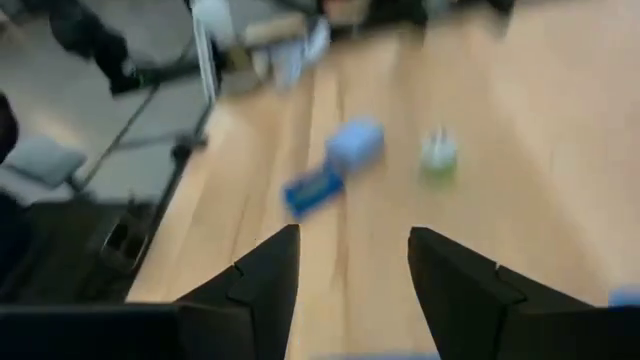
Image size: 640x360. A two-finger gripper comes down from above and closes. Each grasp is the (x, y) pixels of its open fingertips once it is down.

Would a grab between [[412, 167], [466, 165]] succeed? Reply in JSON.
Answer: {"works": true}

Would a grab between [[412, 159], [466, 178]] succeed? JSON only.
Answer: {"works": true}

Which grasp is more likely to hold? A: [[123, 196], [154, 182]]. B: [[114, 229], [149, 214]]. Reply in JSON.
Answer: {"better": "B", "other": "misses"}

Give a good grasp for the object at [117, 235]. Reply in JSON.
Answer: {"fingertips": [[87, 259], [156, 234]]}

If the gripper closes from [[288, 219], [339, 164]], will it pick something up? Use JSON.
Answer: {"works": false, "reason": "blocked"}

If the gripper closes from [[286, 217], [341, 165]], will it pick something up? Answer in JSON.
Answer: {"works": false, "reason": "blocked"}

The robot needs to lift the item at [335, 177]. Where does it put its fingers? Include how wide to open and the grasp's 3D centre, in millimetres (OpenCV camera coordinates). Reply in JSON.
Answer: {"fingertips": [[291, 178], [332, 210]], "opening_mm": 74, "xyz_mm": [-12, 13, 355]}

